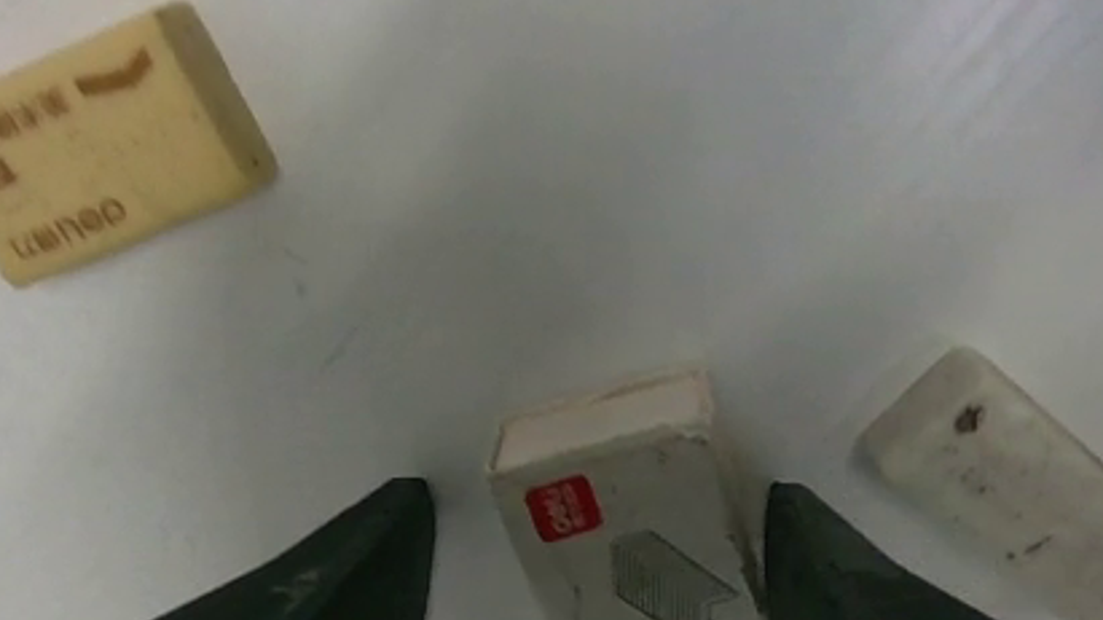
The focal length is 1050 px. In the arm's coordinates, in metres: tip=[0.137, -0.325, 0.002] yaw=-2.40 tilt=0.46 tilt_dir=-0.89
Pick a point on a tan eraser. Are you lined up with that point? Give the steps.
Tan eraser: at (92, 143)
Going straight down, the gripper lands at: (594, 499)
Offset right in the picture ≈ -0.054 m
Offset up in the picture ≈ 0.054 m
Picture right, in the arm's axes = (cos(yaw), sin(yaw)) = (cos(-2.40), sin(-2.40)) = (-0.737, -0.675)
Picture up, in the arm's axes = (-sin(yaw), cos(yaw)) = (0.675, -0.737)
Move = offset right × picture right + offset up × picture up = -0.054 × (-0.737, -0.675) + 0.054 × (0.675, -0.737) = (0.076, -0.003) m
Goal = tip + move = (0.137, -0.325) + (0.076, -0.003) = (0.213, -0.328) m
Distance to move = √(0.076² + (-0.003)²) = 0.076 m
Lined up (within 0.02 m)? 0.076 ≥ 0.02, so no
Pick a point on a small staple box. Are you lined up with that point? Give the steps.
Small staple box: at (634, 591)
Going straight down, the gripper lands at: (594, 499)
Offset right in the picture ≈ 0.005 m
Offset up in the picture ≈ 0.000 m
Picture right, in the arm's axes = (cos(yaw), sin(yaw)) = (cos(-2.40), sin(-2.40)) = (-0.737, -0.675)
Picture up, in the arm's axes = (-sin(yaw), cos(yaw)) = (0.675, -0.737)
Move = offset right × picture right + offset up × picture up = 0.005 × (-0.737, -0.675) + 0.000 × (0.675, -0.737) = (-0.004, -0.003) m
Goal = tip + move = (0.137, -0.325) + (-0.004, -0.003) = (0.133, -0.328) m
Distance to move = √((-0.004)² + (-0.003)²) = 0.005 m
Lined up (within 0.02 m)? 0.005 < 0.02, so yes
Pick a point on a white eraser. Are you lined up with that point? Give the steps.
White eraser: at (1031, 500)
Going straight down, the gripper lands at: (594, 499)
Offset right in the picture ≈ 0.060 m
Offset up in the picture ≈ 0.002 m
Picture right, in the arm's axes = (cos(yaw), sin(yaw)) = (cos(-2.40), sin(-2.40)) = (-0.737, -0.675)
Picture up, in the arm's axes = (-sin(yaw), cos(yaw)) = (0.675, -0.737)
Move = offset right × picture right + offset up × picture up = 0.060 × (-0.737, -0.675) + 0.002 × (0.675, -0.737) = (-0.043, -0.042) m
Goal = tip + move = (0.137, -0.325) + (-0.043, -0.042) = (0.094, -0.367) m
Distance to move = √((-0.043)² + (-0.042)²) = 0.060 m
Lined up (within 0.02 m)? 0.060 ≥ 0.02, so no
